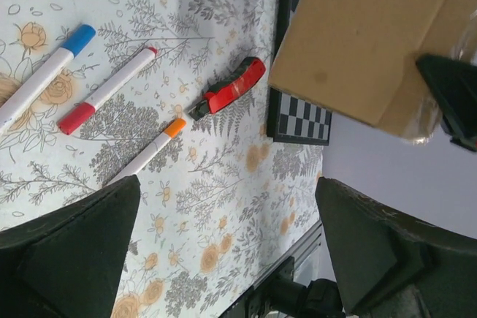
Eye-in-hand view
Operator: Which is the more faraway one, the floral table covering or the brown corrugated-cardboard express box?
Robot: the floral table covering
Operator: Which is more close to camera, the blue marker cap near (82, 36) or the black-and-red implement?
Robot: the blue marker cap
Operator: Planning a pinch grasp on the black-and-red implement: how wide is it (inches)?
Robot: 1.2 inches
